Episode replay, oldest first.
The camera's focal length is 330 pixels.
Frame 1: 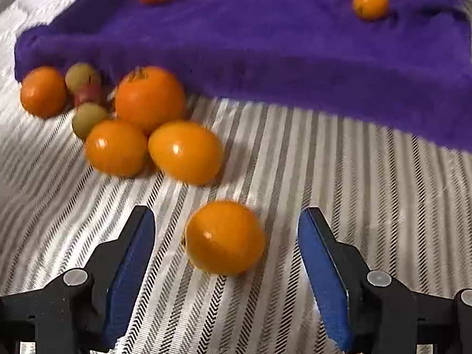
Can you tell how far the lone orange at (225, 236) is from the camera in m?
0.127 metres

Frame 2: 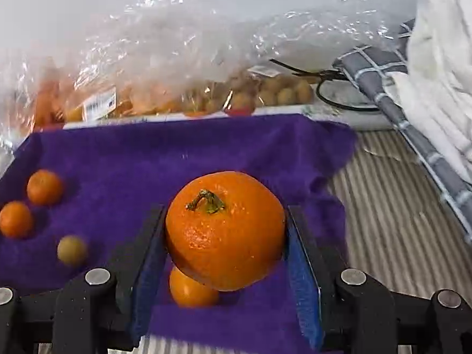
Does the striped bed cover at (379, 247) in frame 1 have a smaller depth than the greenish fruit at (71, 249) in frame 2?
yep

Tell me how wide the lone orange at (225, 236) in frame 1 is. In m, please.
0.034 metres

